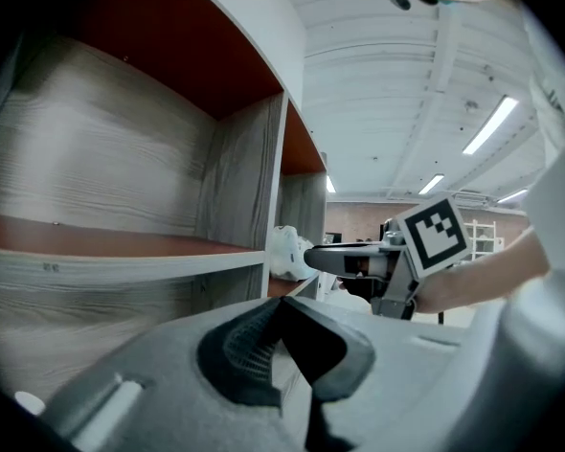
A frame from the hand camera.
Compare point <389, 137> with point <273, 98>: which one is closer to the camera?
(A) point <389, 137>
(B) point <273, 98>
B
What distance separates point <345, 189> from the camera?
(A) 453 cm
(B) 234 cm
A
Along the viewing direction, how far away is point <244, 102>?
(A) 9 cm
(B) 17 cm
B
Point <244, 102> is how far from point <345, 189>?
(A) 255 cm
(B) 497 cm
B
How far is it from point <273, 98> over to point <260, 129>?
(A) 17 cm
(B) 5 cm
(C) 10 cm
B
